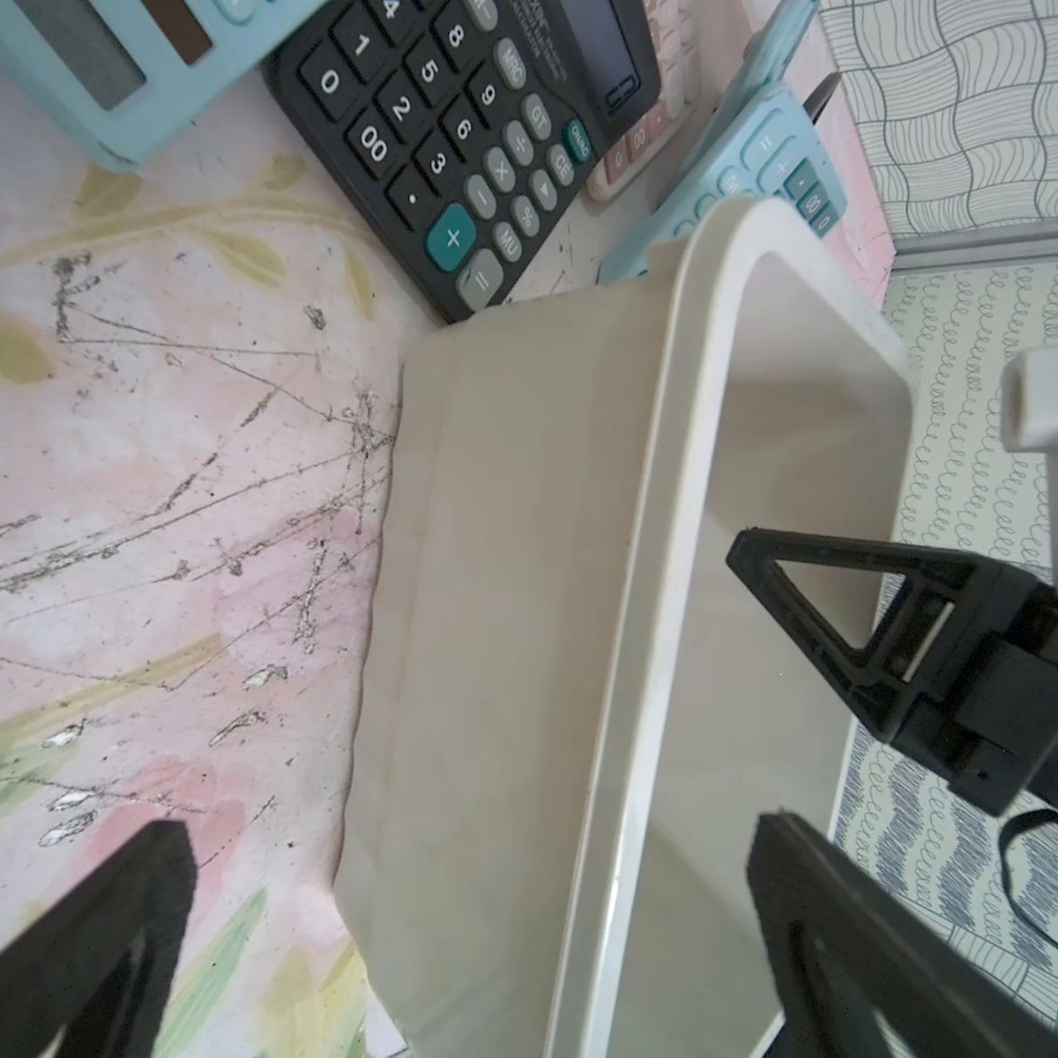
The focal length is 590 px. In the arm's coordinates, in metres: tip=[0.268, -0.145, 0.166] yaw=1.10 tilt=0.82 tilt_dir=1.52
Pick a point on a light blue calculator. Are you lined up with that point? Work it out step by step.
Light blue calculator: pixel (122, 68)
Spot straight below the gripper: (166, 622)
Error right in the image ≈ -0.009 m
Error up in the image ≈ 0.143 m
Image right, in the arm's axes = (cos(yaw), sin(yaw)) = (cos(1.10), sin(1.10)) = (0.454, 0.891)
Image up, in the arm's axes = (-sin(yaw), cos(yaw)) = (-0.891, 0.454)
Move = error right × image right + error up × image up = -0.009 × (0.454, 0.891) + 0.143 × (-0.891, 0.454) = (-0.131, 0.057) m
New position = tip + move = (0.268, -0.145) + (-0.131, 0.057) = (0.137, -0.088) m
Distance to move = √((-0.131)² + 0.057²) = 0.143 m
Lined up (within 0.02 m)? 0.143 ≥ 0.02, so no
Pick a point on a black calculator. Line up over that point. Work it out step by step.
Black calculator: pixel (457, 104)
Spot straight below the gripper: (166, 622)
Error right in the image ≈ 0.107 m
Error up in the image ≈ 0.171 m
Image right, in the arm's axes = (cos(yaw), sin(yaw)) = (cos(1.10), sin(1.10)) = (0.454, 0.891)
Image up, in the arm's axes = (-sin(yaw), cos(yaw)) = (-0.891, 0.454)
Move = error right × image right + error up × image up = 0.107 × (0.454, 0.891) + 0.171 × (-0.891, 0.454) = (-0.104, 0.173) m
New position = tip + move = (0.268, -0.145) + (-0.104, 0.173) = (0.164, 0.028) m
Distance to move = √((-0.104)² + 0.173²) = 0.202 m
Lined up before moving (within 0.02 m)? 0.202 ≥ 0.02, so no
